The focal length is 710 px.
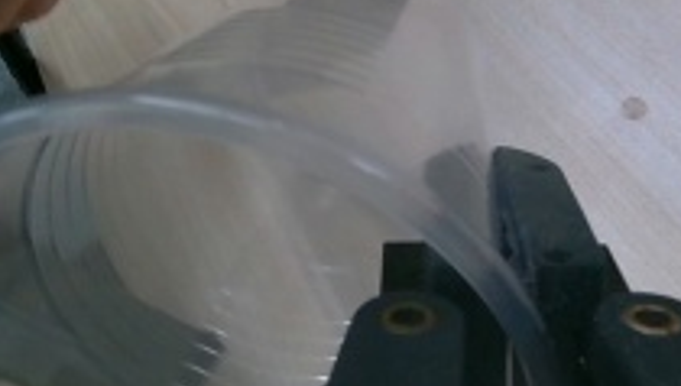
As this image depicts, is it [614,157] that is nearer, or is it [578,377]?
[578,377]

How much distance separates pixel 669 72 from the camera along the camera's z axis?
16.9 centimetres

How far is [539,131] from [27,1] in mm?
128

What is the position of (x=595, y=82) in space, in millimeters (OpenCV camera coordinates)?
(67, -29, 178)

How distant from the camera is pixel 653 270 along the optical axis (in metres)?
0.155

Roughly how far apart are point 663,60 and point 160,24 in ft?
0.613

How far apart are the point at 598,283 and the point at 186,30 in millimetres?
222

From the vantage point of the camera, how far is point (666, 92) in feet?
0.549

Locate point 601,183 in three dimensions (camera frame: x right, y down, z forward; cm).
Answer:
(6.5, -0.2, 16.8)

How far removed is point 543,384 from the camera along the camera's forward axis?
0.075 metres

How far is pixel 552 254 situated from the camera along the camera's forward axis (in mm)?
80

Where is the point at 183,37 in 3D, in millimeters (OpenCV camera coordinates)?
(-58, -58, 268)

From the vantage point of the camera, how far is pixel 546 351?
7.6cm

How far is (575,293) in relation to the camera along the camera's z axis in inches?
3.02

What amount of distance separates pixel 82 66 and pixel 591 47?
202 mm

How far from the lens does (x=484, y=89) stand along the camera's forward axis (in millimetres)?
195

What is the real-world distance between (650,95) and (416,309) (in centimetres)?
12.6

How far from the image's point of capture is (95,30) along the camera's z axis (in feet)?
0.974

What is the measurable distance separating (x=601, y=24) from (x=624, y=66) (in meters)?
0.015
